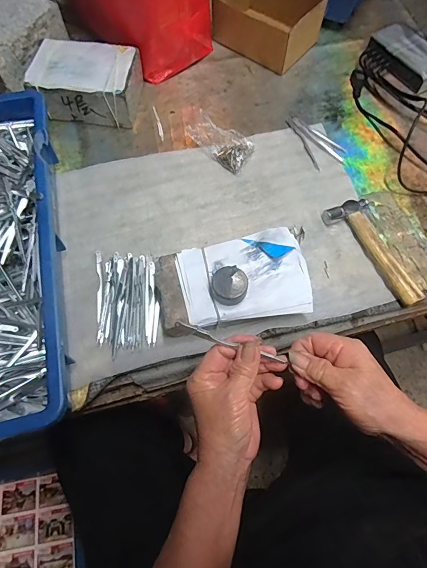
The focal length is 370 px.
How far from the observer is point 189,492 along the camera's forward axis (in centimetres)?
29.4

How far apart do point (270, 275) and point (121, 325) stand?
179 millimetres

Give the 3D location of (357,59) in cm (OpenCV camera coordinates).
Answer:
(23.4, -36.6, 59.8)

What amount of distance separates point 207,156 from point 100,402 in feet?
1.170

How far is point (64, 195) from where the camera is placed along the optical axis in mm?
498

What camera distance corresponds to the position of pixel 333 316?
42.7cm

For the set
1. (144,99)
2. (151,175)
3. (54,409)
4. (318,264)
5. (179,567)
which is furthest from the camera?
(144,99)

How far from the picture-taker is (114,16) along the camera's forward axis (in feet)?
1.704

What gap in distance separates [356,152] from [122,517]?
57.8 centimetres

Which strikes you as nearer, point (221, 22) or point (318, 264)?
point (318, 264)

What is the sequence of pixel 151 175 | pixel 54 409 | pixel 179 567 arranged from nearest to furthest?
pixel 179 567 < pixel 54 409 < pixel 151 175

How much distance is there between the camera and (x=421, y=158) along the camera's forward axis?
20.38 inches

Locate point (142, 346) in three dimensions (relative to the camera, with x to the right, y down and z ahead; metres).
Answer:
(-0.080, 0.070, 0.415)

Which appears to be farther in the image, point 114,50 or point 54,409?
point 114,50

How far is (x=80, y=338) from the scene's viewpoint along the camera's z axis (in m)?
0.423

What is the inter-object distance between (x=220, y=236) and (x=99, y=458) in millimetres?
320

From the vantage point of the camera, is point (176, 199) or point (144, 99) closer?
point (176, 199)

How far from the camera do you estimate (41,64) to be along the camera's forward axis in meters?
0.512

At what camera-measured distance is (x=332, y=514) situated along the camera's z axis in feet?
0.938

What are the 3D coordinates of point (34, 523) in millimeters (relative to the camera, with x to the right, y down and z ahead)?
(-278, 373, 572)

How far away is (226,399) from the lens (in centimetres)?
30.3

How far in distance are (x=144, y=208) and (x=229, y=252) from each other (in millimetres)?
147

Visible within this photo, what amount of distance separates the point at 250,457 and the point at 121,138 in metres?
0.465
